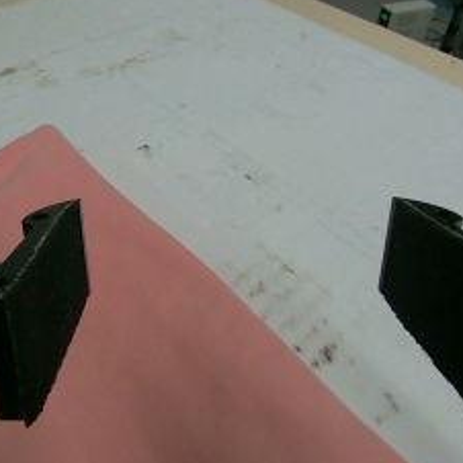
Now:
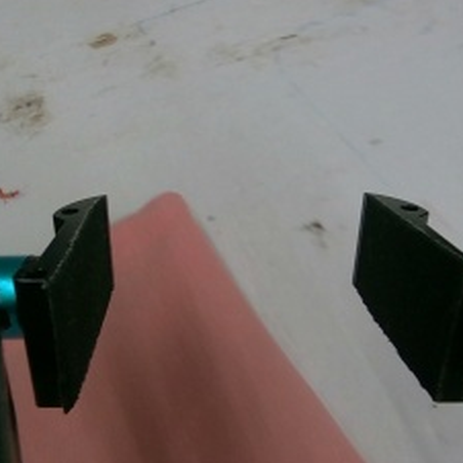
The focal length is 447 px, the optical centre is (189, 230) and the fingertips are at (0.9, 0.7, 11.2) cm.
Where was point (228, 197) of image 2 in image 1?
[92, 140]
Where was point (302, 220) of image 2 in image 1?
[137, 144]
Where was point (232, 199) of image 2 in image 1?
[95, 141]
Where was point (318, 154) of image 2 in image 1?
[148, 114]
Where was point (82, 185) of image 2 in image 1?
out of view
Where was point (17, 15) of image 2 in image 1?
out of view
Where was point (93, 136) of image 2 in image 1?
[3, 120]
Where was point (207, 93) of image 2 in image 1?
[78, 92]
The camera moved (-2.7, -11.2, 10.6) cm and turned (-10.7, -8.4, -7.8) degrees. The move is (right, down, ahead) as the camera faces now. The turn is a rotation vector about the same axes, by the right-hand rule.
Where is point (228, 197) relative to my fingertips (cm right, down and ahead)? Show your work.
In image 1: (92, 140)
Lens distortion: small
Without the rotation = (92, 140) rotated by (10.7, 8.4, 7.8) degrees = (175, 43)
Shift in y = 43 − 197 = -154 px
Pixels from centre = 43 − 230 = -187 px
Depth = (focal length × move down − pixels from centre × move ahead) ÷ shift = (447 × (-11.2) − (-187) × 10.6) ÷ (-154) = (-5006.4 − (-1982.2)) ÷ (-154) = -3024.2 ÷ (-154) = 19.6 cm
Right of the camera = (x − centre x) × depth ÷ focal length = (228 − 189) × 19.6 ÷ 447 = 1.7 cm
Down from the camera = (y − centre y) × depth ÷ focal length = (197 − 230) × 19.6 ÷ 447 = -1.4 cm
Offset = (right, down, depth) − fingertips = (1.7, -1.4, 19.6) − (0.9, 0.7, 11.2) = (0.8, -2.1, 8.4) cm
Would the fingertips close on that exact spot? no
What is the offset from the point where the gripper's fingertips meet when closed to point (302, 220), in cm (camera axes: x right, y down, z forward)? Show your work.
In image 1: (137, 144)
Lens distortion: small
Without the rotation = (137, 144) rotated by (10.7, 8.4, 7.8) degrees = (220, 52)
Shift in y = 52 − 220 = -168 px
Pixels from centre = 52 − 230 = -178 px
Depth = (focal length × move down − pixels from centre × move ahead) ÷ shift = (447 × (-11.2) − (-178) × 10.6) ÷ (-168) = (-5006.4 − (-1886.8)) ÷ (-168) = -3119.6 ÷ (-168) = 18.6 cm
Right of the camera = (x − centre x) × depth ÷ focal length = (302 − 189) × 18.6 ÷ 447 = 4.7 cm
Down from the camera = (y − centre y) × depth ÷ focal length = (220 − 230) × 18.6 ÷ 447 = -0.4 cm
Offset = (right, down, depth) − fingertips = (4.7, -0.4, 18.6) − (0.9, 0.7, 11.2) = (3.8, -1.1, 7.4) cm
Would the fingertips close on that exact spot? no
